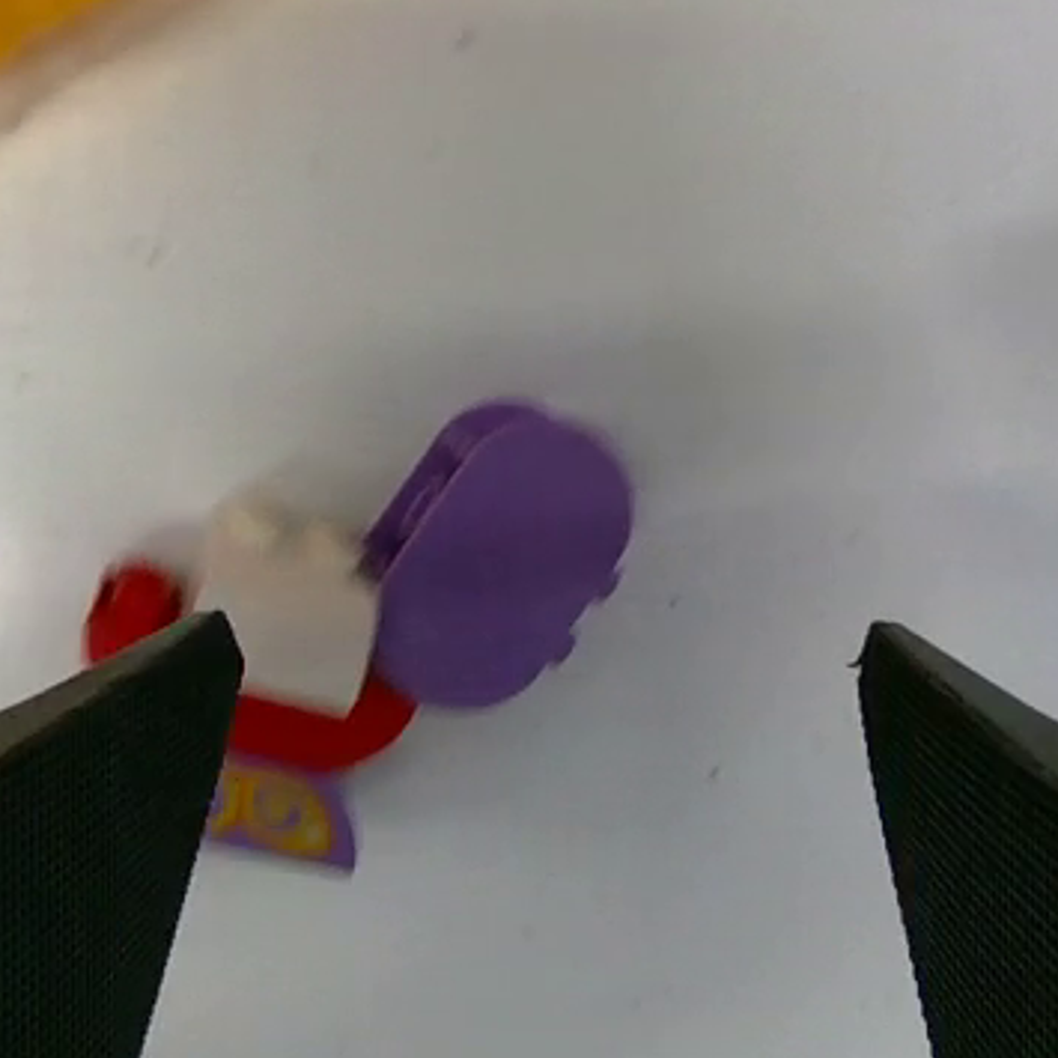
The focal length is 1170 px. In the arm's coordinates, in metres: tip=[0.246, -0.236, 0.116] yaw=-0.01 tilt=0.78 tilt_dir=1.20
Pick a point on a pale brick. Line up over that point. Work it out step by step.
Pale brick: pixel (296, 594)
Where the gripper would land: (428, 526)
Gap right in the picture ≈ -0.025 m
Gap up in the picture ≈ -0.010 m
Picture right, in the arm's axes = (cos(yaw), sin(yaw)) = (cos(-0.01), sin(-0.01)) = (1.000, -0.010)
Picture up, in the arm's axes = (-sin(yaw), cos(yaw)) = (0.010, 1.000)
Move = gap right × picture right + gap up × picture up = -0.025 × (1.000, -0.010) + (-0.010) × (0.010, 1.000) = (-0.025, -0.010) m
New position = tip + move = (0.246, -0.236) + (-0.025, -0.010) = (0.221, -0.246) m
Length of the move = √((-0.025)² + (-0.010)²) = 0.027 m
Lined up already (within 0.02 m)? 0.027 ≥ 0.02, so no
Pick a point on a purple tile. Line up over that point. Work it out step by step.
Purple tile: pixel (278, 815)
Where the gripper would land: (428, 526)
Gap right in the picture ≈ -0.030 m
Gap up in the picture ≈ -0.055 m
Picture right, in the arm's axes = (cos(yaw), sin(yaw)) = (cos(-0.01), sin(-0.01)) = (1.000, -0.010)
Picture up, in the arm's axes = (-sin(yaw), cos(yaw)) = (0.010, 1.000)
Move = gap right × picture right + gap up × picture up = -0.030 × (1.000, -0.010) + (-0.055) × (0.010, 1.000) = (-0.031, -0.055) m
New position = tip + move = (0.246, -0.236) + (-0.031, -0.055) = (0.215, -0.291) m
Length of the move = √((-0.031)² + (-0.055)²) = 0.063 m
Lined up already (within 0.02 m)? 0.063 ≥ 0.02, so no
